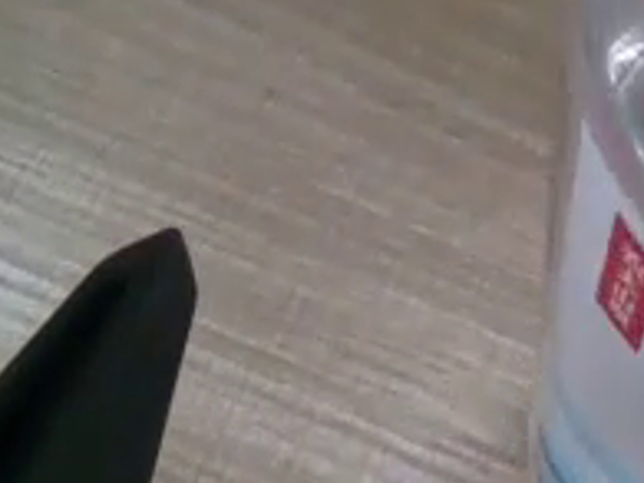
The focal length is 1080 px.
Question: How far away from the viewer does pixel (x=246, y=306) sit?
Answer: approximately 223mm

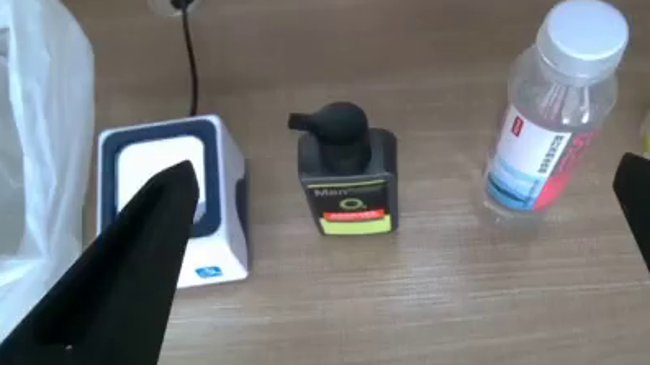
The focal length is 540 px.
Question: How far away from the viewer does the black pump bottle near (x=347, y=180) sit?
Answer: approximately 338mm

